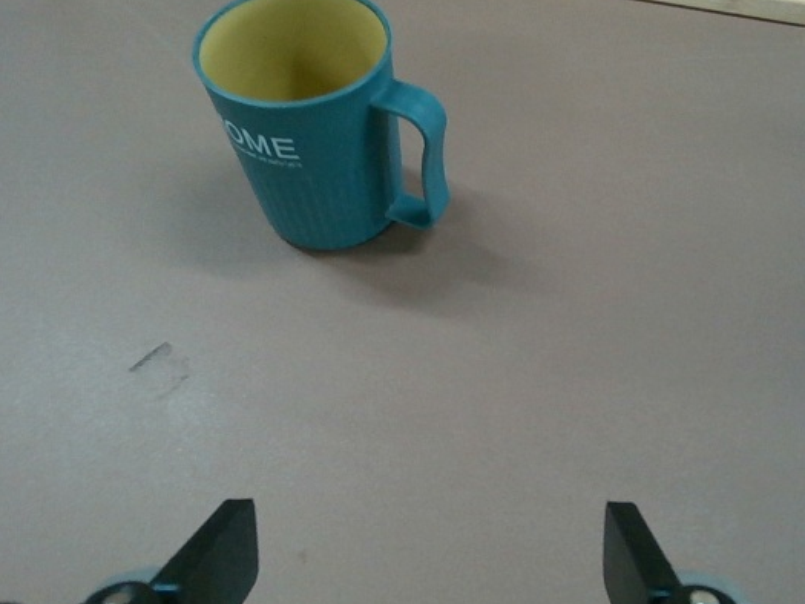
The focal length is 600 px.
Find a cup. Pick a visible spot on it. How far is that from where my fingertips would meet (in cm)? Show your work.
Where the fingertips would meet: pixel (430, 536), depth ≈ 16.4 cm
Cup: pixel (295, 59), depth ≈ 29.0 cm
Forward = object depth − fingertip depth = 29.0 − 16.4 = 12.6 cm
Right of the fingertips ≈ -7.4 cm
Down from the fingertips ≈ -18.6 cm
Straight-line distance = √(forward² + right² + down²) = √(12.6² + (-7.4)² + (-18.6)²) = 23.7 cm
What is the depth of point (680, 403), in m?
0.266
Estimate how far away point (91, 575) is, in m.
0.229
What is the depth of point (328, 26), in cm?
27.9
